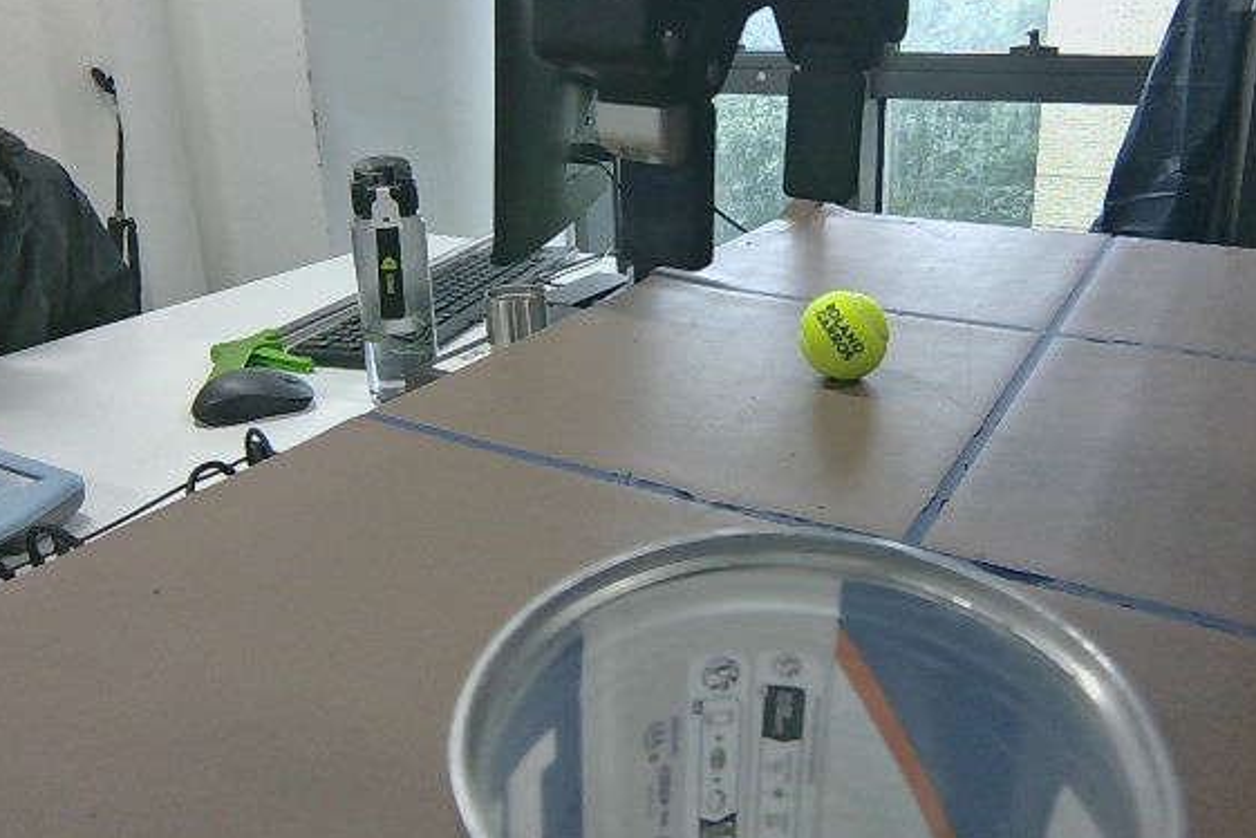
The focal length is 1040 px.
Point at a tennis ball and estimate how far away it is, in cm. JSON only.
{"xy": [842, 328], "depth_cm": 76.3}
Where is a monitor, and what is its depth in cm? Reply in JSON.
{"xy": [542, 193], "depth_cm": 107.6}
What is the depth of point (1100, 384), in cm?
77.8
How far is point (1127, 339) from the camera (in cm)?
87.3
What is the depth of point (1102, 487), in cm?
61.8
